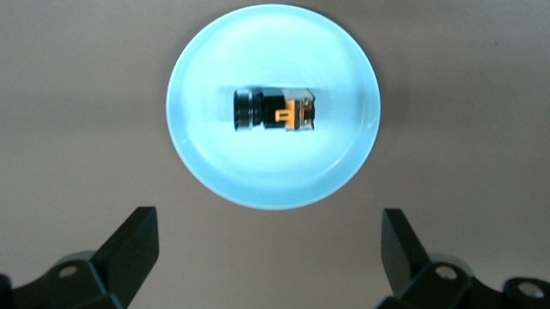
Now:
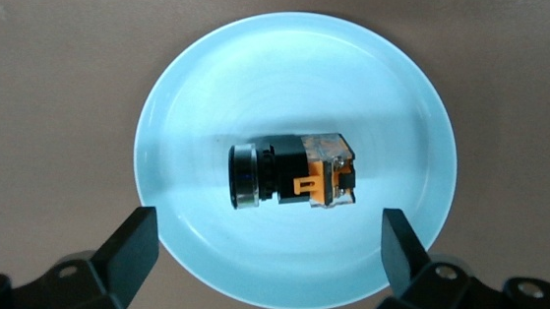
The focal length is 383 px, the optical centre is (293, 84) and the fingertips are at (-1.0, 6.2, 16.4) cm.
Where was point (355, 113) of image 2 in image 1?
[317, 75]
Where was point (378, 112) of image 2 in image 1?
[332, 75]
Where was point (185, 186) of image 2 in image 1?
[199, 121]
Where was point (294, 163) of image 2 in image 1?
[276, 101]
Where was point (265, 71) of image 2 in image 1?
[259, 42]
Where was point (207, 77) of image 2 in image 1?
[219, 45]
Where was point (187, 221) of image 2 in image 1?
[200, 147]
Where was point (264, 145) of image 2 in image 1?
[256, 91]
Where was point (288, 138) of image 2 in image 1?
[272, 88]
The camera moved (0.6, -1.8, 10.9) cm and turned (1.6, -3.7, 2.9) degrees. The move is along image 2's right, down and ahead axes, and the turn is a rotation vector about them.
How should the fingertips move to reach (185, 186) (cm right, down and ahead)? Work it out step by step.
Match in image 1: (199, 121)
Lens distortion: small
With the camera's turn undone = (199, 121) rotated by (-1.6, 3.7, -2.9) degrees = (227, 135)
Shift in y = 135 − 186 = -51 px
Pixels from centre = 135 − 84 = 51 px
Depth = (focal length × move down − pixels from centre × move ahead) ÷ shift = (383 × (-1.8) − 51 × 10.9) ÷ (-51) = (-689.4 − 555.9) ÷ (-51) = -1245.3 ÷ (-51) = 24.4 cm
Right of the camera = (x − centre x) × depth ÷ focal length = (185 − 293) × 24.4 ÷ 383 = -6.9 cm
Down from the camera = (y − centre y) × depth ÷ focal length = (186 − 84) × 24.4 ÷ 383 = 6.5 cm
Offset = (right, down, depth) − fingertips = (-6.9, 6.5, 24.4) − (-1.0, 6.2, 16.4) = (-5.9, 0.3, 8.0) cm
Would closing now pinch that exact spot? no
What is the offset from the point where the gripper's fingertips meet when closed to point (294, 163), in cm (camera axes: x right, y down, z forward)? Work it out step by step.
Match in image 1: (276, 101)
Lens distortion: small
With the camera's turn undone = (276, 101) rotated by (-1.6, 3.7, -2.9) degrees = (302, 112)
Shift in y = 112 − 163 = -51 px
Pixels from centre = 112 − 84 = 28 px
Depth = (focal length × move down − pixels from centre × move ahead) ÷ shift = (383 × (-1.8) − 28 × 10.9) ÷ (-51) = (-689.4 − 305.2) ÷ (-51) = -994.6 ÷ (-51) = 19.5 cm
Right of the camera = (x − centre x) × depth ÷ focal length = (294 − 293) × 19.5 ÷ 383 = 0.1 cm
Down from the camera = (y − centre y) × depth ÷ focal length = (163 − 84) × 19.5 ÷ 383 = 4.0 cm
Offset = (right, down, depth) − fingertips = (0.1, 4.0, 19.5) − (-1.0, 6.2, 16.4) = (1.1, -2.2, 3.1) cm
Would closing now pinch that exact spot? no
